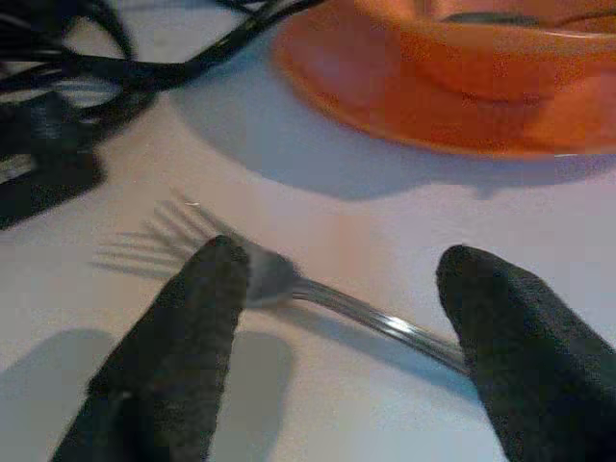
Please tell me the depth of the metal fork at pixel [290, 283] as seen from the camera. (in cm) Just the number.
15.3
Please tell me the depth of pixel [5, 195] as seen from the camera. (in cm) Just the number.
17.9
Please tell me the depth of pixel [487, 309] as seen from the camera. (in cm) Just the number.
8.0
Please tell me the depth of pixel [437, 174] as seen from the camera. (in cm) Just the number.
18.4
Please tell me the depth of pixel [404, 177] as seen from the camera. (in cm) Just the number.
18.5
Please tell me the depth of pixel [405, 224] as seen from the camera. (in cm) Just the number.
17.0
